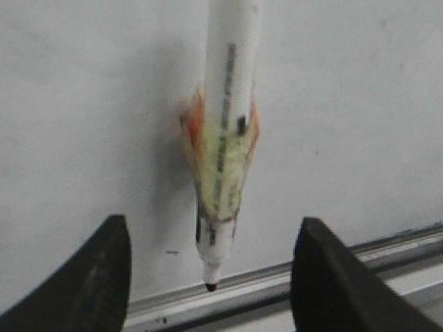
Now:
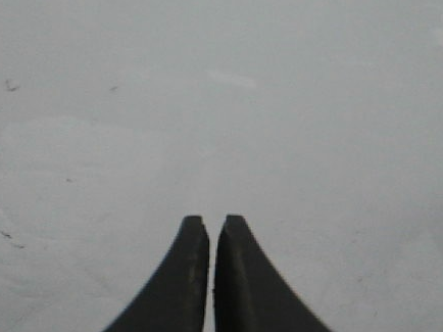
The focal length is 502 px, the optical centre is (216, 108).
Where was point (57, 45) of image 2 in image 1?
out of view
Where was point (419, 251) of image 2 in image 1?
out of view
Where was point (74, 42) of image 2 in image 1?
out of view
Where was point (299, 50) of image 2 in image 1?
out of view
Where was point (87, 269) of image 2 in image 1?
[3, 18]
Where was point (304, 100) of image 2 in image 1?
out of view
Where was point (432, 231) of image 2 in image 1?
out of view
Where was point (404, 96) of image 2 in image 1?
out of view
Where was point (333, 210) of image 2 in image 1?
out of view
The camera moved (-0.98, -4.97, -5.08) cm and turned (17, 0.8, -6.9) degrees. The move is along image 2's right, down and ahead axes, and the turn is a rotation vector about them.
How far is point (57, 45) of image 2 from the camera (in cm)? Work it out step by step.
Match in image 1: out of view, so can't triangulate
Estimated depth ≈ 15.7 cm
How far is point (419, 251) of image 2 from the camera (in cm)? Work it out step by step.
Match in image 1: out of view, so can't triangulate
Estimated depth ≈ 25.6 cm
